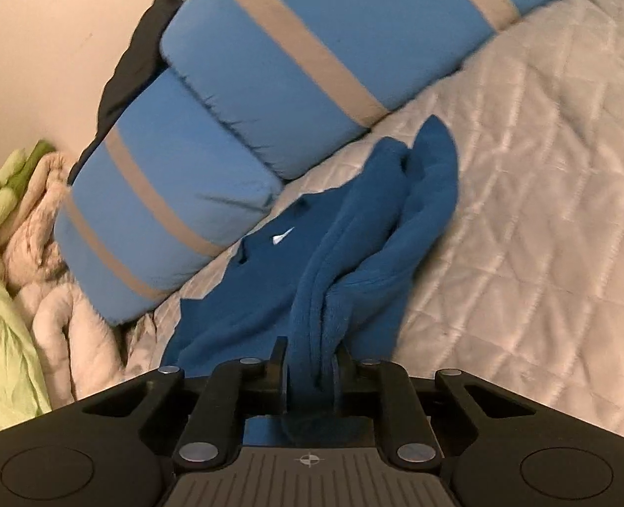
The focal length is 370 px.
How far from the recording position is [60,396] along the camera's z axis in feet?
2.116

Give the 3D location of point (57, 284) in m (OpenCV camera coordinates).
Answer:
(-0.669, 0.081, 0.810)

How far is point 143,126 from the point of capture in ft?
1.855

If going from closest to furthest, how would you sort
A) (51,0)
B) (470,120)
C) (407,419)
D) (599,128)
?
(407,419)
(599,128)
(470,120)
(51,0)

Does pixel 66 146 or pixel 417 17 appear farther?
pixel 66 146

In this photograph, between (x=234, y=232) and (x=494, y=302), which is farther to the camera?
(x=234, y=232)

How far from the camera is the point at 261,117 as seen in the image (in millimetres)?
494

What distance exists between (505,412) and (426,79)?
0.428 m

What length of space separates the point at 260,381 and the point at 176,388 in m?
0.024

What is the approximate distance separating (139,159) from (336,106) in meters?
0.358

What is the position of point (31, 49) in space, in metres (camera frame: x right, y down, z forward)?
(-0.803, -0.589, 0.717)

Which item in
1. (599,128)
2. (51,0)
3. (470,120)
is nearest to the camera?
(599,128)

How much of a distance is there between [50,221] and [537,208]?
1041mm

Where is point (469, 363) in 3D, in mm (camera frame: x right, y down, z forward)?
(100, 70, 214)

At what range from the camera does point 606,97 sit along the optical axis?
19.9 centimetres

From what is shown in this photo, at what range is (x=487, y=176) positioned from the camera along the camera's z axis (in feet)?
0.935

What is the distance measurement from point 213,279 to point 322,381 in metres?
0.583

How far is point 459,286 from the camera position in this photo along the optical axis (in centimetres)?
25.4

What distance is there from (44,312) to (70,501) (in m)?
0.888

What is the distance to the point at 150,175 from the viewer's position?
0.595 m

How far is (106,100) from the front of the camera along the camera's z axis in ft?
1.950

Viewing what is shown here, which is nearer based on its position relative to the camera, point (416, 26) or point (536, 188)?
point (536, 188)

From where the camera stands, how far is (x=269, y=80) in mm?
455
